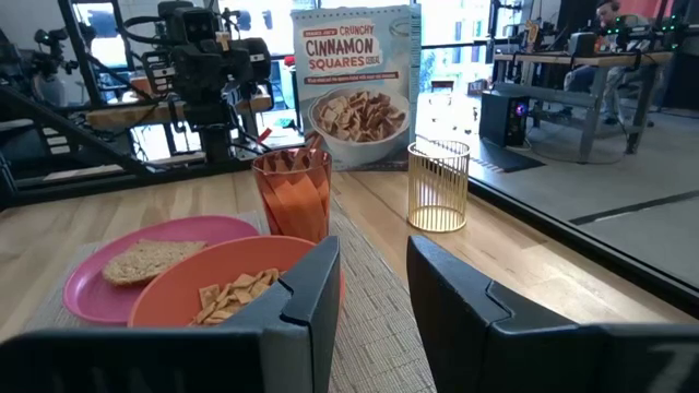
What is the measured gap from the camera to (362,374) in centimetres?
25.2

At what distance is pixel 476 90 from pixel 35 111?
3.807 metres

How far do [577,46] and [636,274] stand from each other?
266.9 centimetres

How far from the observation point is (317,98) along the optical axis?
67.5cm

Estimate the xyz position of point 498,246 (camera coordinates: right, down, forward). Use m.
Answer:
(0.166, 0.055, 0.394)

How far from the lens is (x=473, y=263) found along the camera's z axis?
368 millimetres

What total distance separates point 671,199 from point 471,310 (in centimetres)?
297.8

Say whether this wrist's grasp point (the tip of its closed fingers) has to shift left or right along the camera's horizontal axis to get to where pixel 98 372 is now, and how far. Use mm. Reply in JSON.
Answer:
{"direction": "left", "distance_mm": 35}

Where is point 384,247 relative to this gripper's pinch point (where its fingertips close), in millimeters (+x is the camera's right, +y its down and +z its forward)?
(30, 38, 291)

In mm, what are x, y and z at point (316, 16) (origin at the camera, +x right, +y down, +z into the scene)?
(-57, -316, 623)

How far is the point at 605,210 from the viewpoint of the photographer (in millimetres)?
2139

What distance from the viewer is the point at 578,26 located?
2.904 meters

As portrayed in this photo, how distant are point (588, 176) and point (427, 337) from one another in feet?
10.118

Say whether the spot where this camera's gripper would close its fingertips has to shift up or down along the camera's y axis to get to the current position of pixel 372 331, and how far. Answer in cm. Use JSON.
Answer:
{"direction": "down", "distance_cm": 9.0}

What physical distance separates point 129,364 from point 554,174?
3.091 m

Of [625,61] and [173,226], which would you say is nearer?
[173,226]

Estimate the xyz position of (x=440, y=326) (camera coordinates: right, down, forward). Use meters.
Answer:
(0.021, 0.030, 0.081)

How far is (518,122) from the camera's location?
3338mm

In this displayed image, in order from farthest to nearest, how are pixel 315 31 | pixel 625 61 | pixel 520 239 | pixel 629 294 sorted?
pixel 625 61 > pixel 315 31 > pixel 520 239 > pixel 629 294

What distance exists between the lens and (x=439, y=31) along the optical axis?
3.519 m

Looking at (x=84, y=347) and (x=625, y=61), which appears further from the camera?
(x=625, y=61)

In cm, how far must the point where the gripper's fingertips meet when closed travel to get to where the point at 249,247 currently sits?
24.4

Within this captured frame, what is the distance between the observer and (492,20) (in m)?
3.409

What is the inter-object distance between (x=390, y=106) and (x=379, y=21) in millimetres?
149

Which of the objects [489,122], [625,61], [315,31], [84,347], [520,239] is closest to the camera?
[84,347]

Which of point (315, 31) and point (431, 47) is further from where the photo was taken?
point (431, 47)

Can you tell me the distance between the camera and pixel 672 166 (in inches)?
107.05
